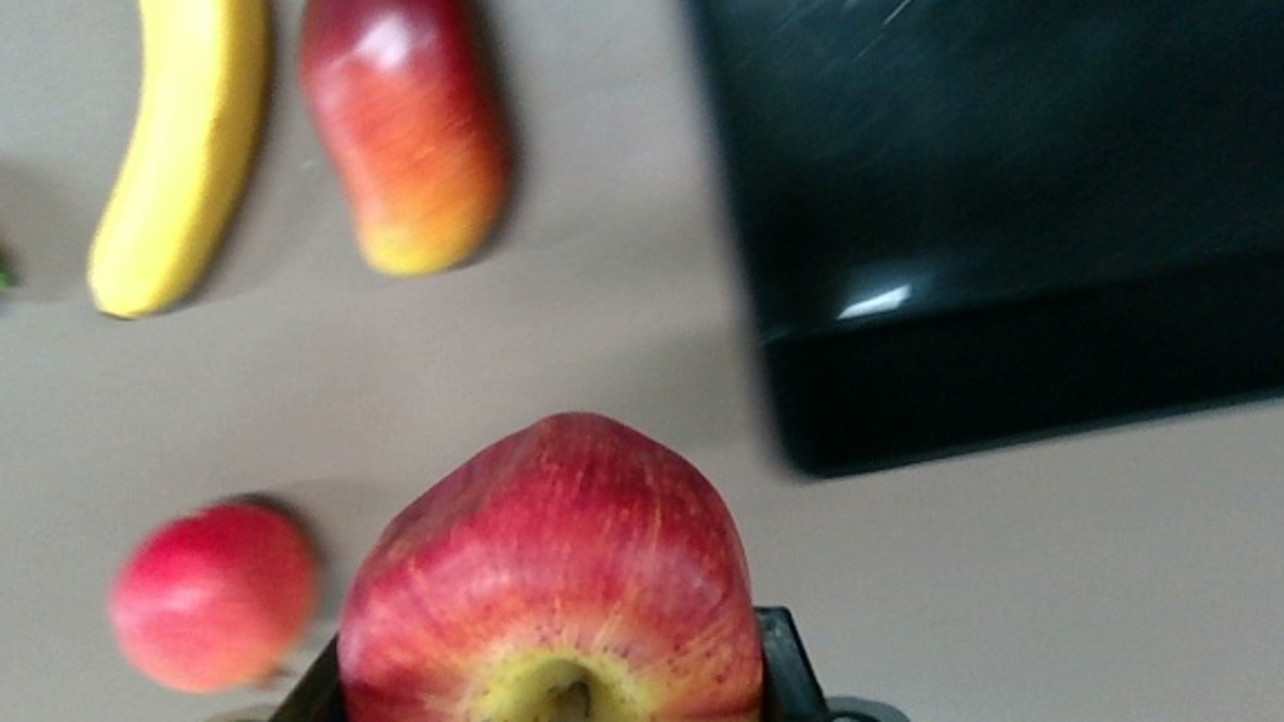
Does the red fruit at (215, 593) measure less than 35 millimetres from side to side?
nope
The red fruit at (215, 593) is how far from the camera?
Depth: 350 millimetres.
In this picture, how far from the camera is the apple at (553, 649)?
The camera is 116 millimetres from the apple at (553, 649).
